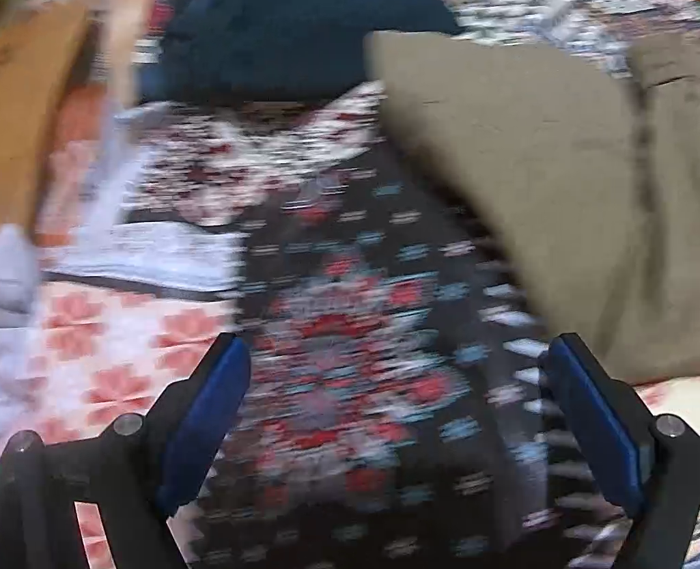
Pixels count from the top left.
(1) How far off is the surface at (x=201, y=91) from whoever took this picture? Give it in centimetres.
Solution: 27.0 centimetres.
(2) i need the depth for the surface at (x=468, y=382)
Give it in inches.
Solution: Maybe 4.6 inches.
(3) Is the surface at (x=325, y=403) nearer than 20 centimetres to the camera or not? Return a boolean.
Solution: True
